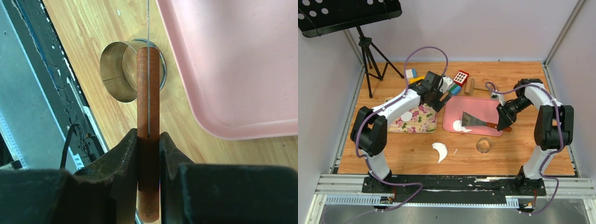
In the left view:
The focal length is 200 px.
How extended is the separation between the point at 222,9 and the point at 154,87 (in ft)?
0.343

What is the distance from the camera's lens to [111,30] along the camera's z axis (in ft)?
0.830

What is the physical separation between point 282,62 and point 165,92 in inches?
4.67

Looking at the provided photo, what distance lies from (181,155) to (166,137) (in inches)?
1.32

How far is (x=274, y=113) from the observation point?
164 millimetres

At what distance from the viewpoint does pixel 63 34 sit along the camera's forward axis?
1.044ft

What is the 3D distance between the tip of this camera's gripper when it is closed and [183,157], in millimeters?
60

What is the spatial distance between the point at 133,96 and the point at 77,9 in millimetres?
151

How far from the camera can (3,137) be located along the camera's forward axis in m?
0.749

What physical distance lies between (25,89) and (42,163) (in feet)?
0.697

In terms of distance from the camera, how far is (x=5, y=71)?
0.517m

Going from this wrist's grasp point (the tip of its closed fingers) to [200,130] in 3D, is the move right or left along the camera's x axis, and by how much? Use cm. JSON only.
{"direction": "right", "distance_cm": 5.6}

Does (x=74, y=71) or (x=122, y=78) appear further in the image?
(x=74, y=71)

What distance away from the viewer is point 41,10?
338mm

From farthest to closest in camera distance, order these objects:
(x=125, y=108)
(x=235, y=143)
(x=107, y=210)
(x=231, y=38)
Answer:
(x=125, y=108) → (x=235, y=143) → (x=231, y=38) → (x=107, y=210)

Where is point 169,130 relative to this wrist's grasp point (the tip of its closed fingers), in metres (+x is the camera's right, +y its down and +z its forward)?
(0.024, 0.006, 0.096)

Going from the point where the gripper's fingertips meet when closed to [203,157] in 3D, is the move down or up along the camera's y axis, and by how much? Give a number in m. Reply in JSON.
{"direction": "down", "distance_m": 0.034}

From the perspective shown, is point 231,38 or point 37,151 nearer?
point 231,38

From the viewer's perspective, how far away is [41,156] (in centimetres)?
54.7

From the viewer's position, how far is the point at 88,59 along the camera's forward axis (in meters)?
0.298

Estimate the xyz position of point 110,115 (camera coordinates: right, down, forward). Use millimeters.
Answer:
(-59, 5, 309)

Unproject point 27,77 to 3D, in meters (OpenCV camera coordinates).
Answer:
(-0.264, -0.075, 0.445)

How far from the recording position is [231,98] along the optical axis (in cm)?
18.3

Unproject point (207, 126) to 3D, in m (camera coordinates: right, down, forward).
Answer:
(0.059, 0.014, 0.199)

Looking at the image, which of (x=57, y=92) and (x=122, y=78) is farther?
(x=57, y=92)

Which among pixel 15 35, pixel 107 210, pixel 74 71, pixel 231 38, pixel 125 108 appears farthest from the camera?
pixel 15 35
